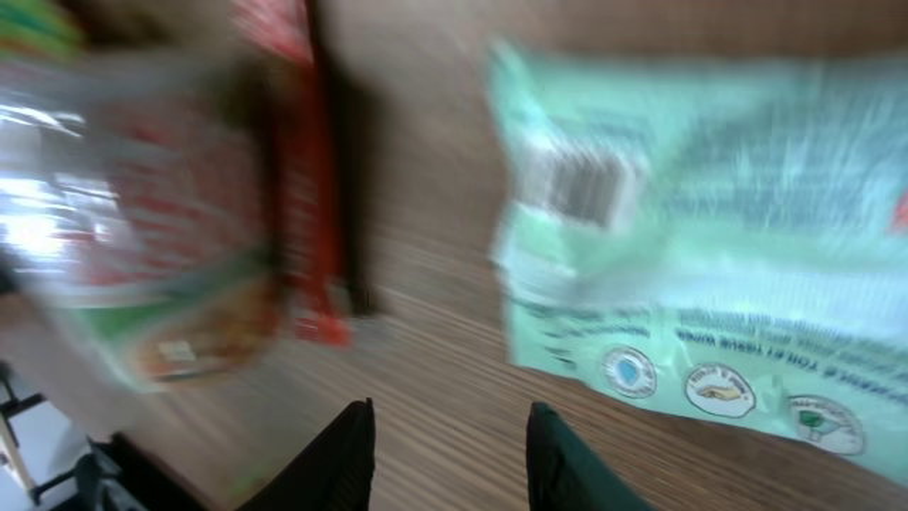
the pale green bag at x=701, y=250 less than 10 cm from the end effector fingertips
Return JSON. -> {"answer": true}
